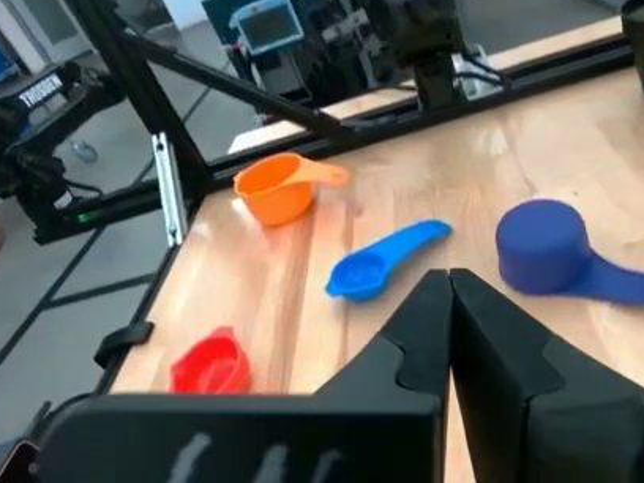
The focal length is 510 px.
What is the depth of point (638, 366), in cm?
31.5
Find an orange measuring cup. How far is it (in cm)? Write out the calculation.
Pixel: (275, 183)
Opposite edges: (248, 209), (316, 161)
Size in the image = √((316 − 248)² + (209 − 161)²) = 83 px
Actual size ≈ 9.3 cm
Depth = focal length × actual size / size in the image = 510 × 9.3 / 83 = 57.1 cm
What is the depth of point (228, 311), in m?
0.49
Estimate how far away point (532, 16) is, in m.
3.13
